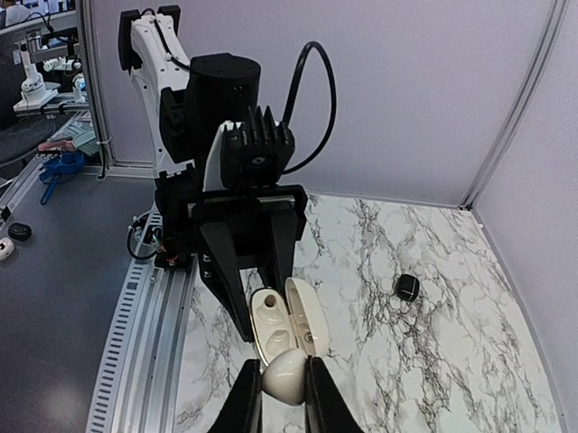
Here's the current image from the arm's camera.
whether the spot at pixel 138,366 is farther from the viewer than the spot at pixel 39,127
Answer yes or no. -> no
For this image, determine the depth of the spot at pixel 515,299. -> 56.4 cm
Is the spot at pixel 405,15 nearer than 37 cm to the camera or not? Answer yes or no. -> no
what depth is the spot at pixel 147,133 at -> 68.9 cm
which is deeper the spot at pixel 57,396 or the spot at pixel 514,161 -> the spot at pixel 514,161
